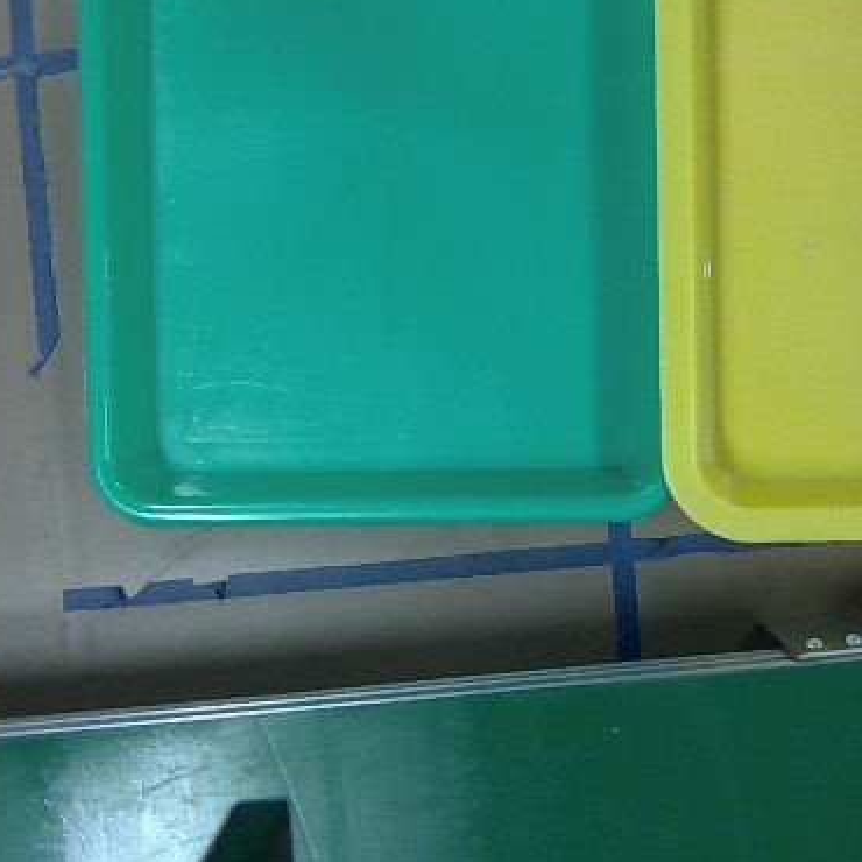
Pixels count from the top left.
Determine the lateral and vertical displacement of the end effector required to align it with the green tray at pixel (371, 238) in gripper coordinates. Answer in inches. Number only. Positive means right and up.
-3.3, 4.1
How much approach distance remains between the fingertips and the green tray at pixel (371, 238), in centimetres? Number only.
32.3
